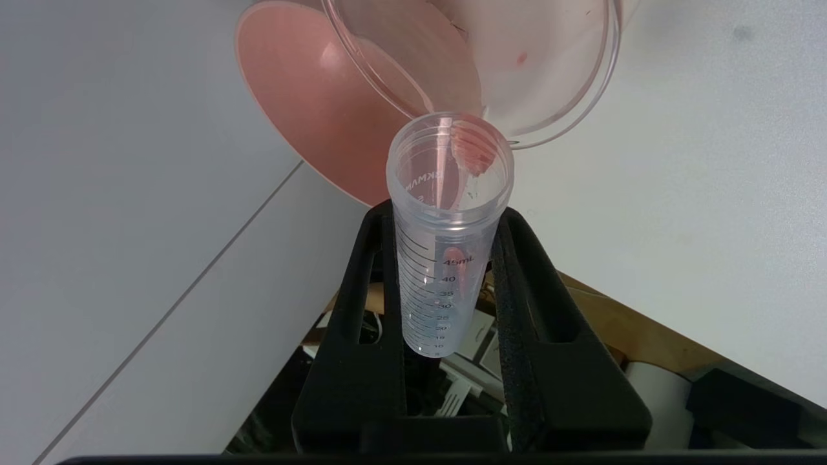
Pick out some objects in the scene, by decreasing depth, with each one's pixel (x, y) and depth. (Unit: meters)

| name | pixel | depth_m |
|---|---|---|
| pink bowl | [291, 57] | 0.259 |
| clear glass bowl | [533, 70] | 0.229 |

